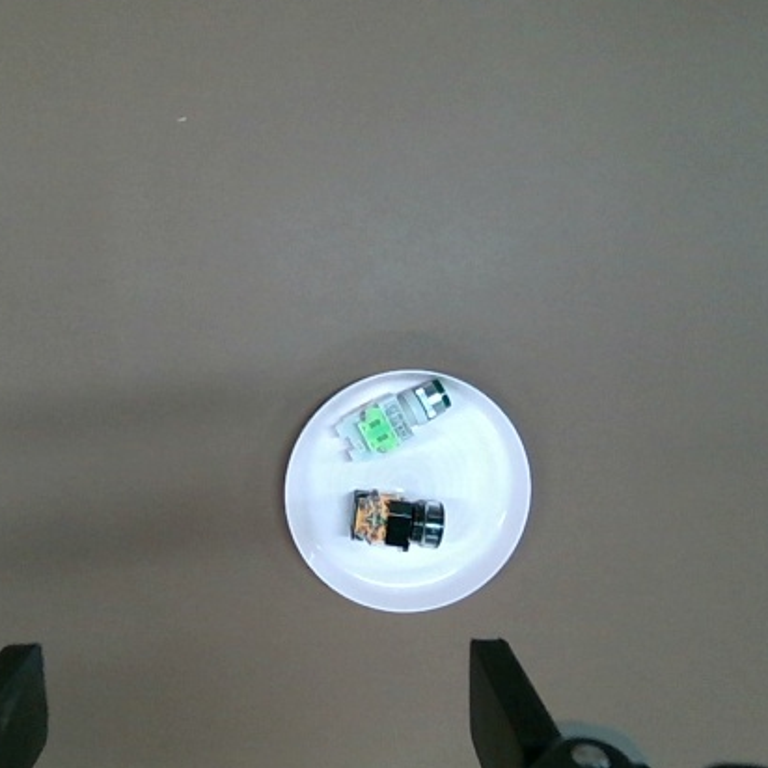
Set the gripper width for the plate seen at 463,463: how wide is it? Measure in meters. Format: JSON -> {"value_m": 0.185}
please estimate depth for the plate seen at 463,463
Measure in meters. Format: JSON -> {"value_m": 0.550}
